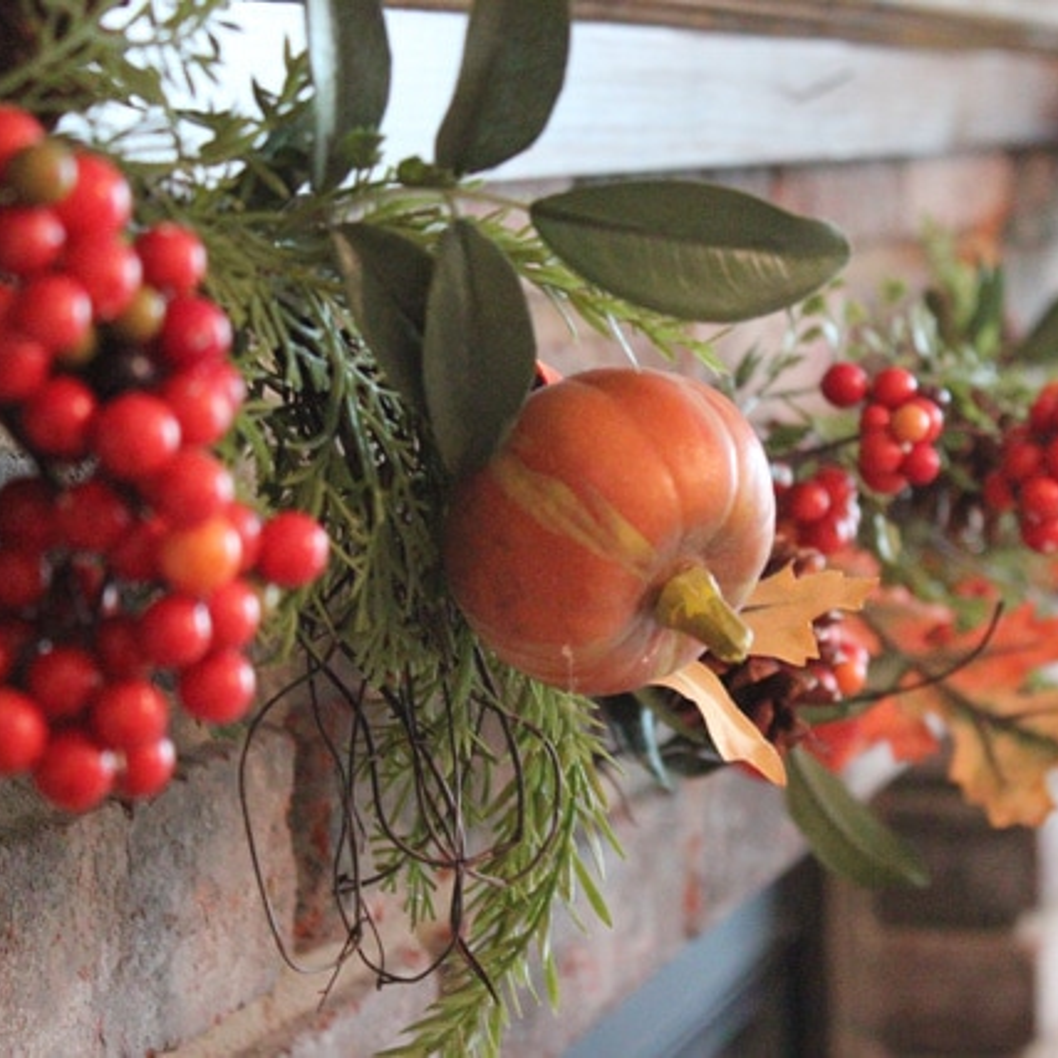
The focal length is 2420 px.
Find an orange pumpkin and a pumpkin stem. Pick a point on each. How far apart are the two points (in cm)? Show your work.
Orange pumpkin: pixel (613, 531), depth ≈ 51.2 cm
Pumpkin stem: pixel (704, 613), depth ≈ 51.2 cm
Gap across the image ≈ 2.6 cm
Depth gap = 51.2 - 51.2 = 0.0 cm
Total distance = √(gap across the image² + depth gap²) = √(2.6² + 0.0²) = 2.6 cm
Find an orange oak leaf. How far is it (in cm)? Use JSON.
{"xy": [1036, 739], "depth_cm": 71.5}
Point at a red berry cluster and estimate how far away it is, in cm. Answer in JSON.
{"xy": [100, 484], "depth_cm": 41.9}
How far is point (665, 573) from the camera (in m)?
0.52
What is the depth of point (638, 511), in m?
0.51
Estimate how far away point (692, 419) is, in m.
0.53
